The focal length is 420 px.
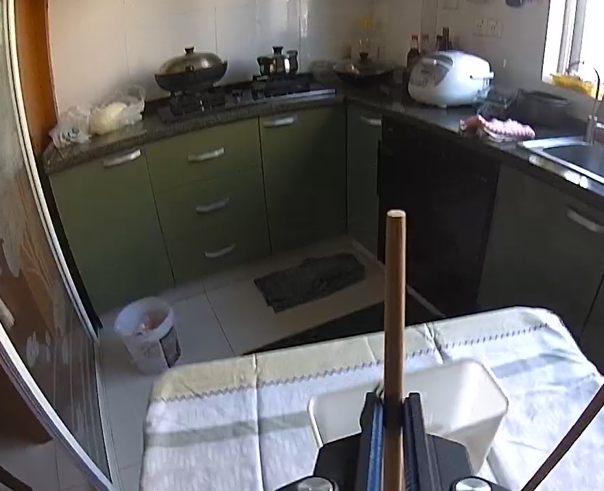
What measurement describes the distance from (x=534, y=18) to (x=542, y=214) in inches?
38.19

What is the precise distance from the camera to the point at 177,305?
185.9 cm

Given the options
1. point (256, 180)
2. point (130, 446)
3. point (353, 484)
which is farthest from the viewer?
point (256, 180)

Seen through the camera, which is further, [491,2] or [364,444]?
[491,2]

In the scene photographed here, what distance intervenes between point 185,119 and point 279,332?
934 millimetres

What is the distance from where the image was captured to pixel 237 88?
6.332ft

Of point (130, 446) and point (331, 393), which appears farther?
point (130, 446)

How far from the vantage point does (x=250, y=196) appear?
5.944 feet

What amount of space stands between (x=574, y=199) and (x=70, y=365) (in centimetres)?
151.0

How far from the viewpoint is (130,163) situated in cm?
152.4

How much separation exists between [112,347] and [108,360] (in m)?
0.07

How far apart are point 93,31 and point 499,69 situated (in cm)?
185.7

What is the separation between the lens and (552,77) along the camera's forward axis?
4.448 ft

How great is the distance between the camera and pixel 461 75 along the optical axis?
1.42 m

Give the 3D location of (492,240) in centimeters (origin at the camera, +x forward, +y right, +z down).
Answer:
(117.5, 56.5, -2.6)

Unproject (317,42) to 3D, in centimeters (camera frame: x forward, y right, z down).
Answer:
(213.0, 3.7, -110.8)

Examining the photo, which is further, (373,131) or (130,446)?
(373,131)

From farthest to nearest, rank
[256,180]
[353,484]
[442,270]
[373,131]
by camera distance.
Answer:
[256,180] → [373,131] → [442,270] → [353,484]

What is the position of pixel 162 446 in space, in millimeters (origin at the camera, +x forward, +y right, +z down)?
(440, -175, 225)

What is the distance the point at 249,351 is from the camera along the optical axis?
5.226 ft

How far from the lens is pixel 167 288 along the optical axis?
1.84m

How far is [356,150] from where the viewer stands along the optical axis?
1800mm

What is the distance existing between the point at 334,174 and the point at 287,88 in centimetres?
45.8
